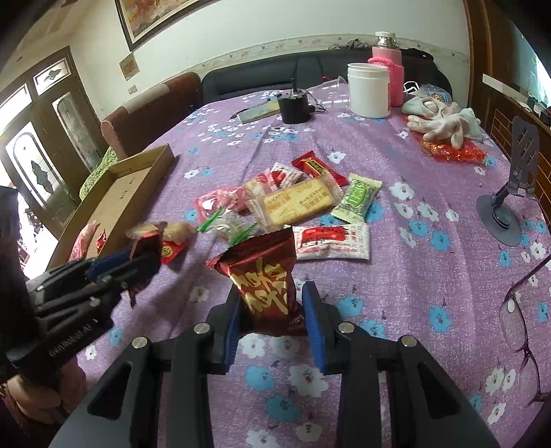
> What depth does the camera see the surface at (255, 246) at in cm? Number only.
11.5
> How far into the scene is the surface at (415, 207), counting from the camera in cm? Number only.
17.9
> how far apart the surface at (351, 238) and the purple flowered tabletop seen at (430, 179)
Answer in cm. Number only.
14.6
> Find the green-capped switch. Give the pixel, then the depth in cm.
Green-capped switch not found
